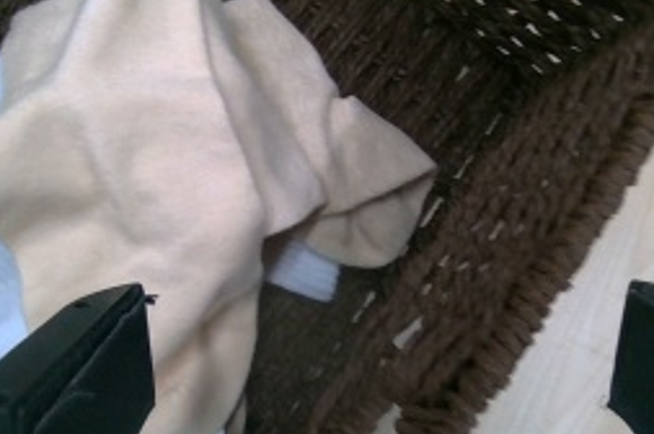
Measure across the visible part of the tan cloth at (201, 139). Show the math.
Actual size ≈ 13.1 cm
Endpoints: (26, 312), (304, 39)
Apparent size = sqrt((304 - 26)^2 + (312 - 39)^2) = 390 px
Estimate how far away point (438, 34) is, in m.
0.24
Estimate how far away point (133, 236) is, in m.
0.17
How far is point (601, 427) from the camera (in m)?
0.25
